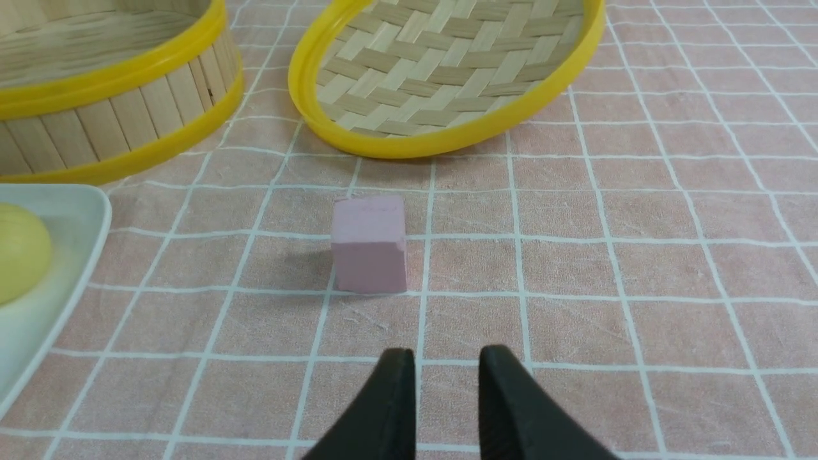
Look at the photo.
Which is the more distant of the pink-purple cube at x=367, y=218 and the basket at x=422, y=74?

The basket

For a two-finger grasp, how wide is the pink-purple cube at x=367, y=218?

1.4 inches

